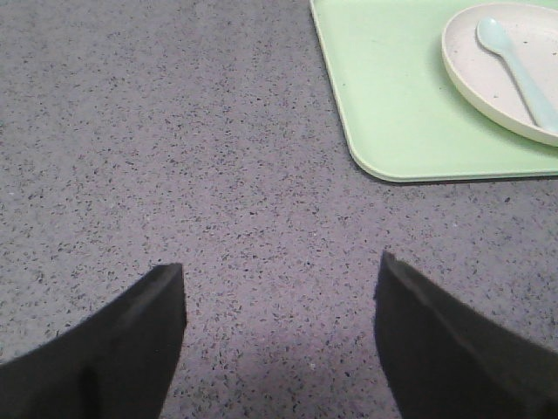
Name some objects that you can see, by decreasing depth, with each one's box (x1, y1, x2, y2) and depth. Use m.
pale green spoon: [476, 17, 558, 133], 0.438 m
white plate: [442, 3, 558, 146], 0.410 m
light green tray: [310, 0, 558, 182], 0.370 m

